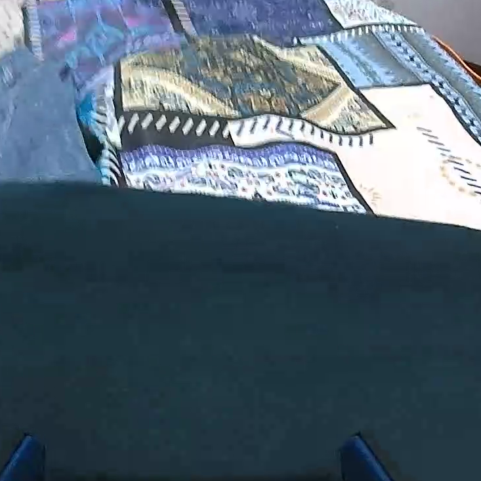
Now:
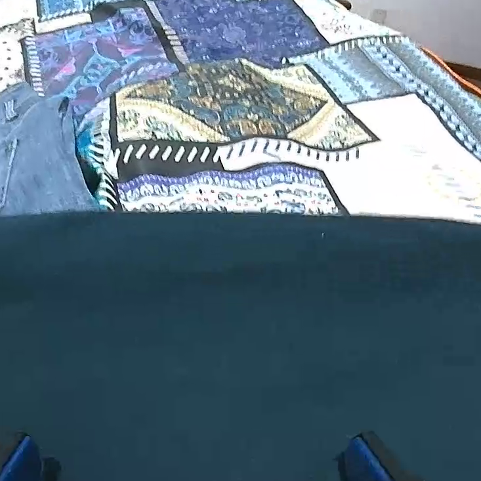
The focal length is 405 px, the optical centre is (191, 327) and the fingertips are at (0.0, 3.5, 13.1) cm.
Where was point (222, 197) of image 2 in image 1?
[233, 173]
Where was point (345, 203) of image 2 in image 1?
[359, 189]
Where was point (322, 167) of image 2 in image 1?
[335, 149]
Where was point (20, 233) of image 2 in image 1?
[17, 199]
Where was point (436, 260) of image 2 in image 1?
[446, 258]
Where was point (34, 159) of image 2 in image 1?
[32, 125]
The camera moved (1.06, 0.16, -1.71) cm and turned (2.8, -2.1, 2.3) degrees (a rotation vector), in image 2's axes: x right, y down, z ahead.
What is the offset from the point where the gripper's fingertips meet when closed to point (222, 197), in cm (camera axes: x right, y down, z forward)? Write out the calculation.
Same point in image 1: (233, 173)
Lens distortion: small
With the camera's turn undone = (233, 173) rotated by (-2.8, 2.1, -2.3) degrees = (241, 193)
Shift in x = 241 - 222 = 19 px
Pixels from centre = 241 - 191 = 50 px
Depth = (focal length * move right - pixels from centre * move ahead) / shift = (405 * 1.06 - 50 * (-1.71)) / 19 = (429.3 - (-85.5)) / 19 = 514.8 / 19 = 27.1 cm
Right of the camera ~ 2.2 cm
Down from the camera ~ -9.1 cm
Offset = (right, down, depth) - fingertips = (2.2, -9.1, 27.1) - (0.0, 3.5, 13.1) = (2.2, -12.6, 14.0) cm
Between the fingers? no
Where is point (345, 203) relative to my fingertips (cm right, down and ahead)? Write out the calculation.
Same point in image 1: (359, 189)
Lens distortion: too large to triangulate
Depth by eye ~ 27.7 cm
Right of the camera ~ 11.5 cm
Down from the camera ~ -9.3 cm
Offset = (right, down, depth) - fingertips = (11.5, -9.3, 27.7) - (0.0, 3.5, 13.1) = (11.5, -12.8, 14.6) cm
Between the fingers? no
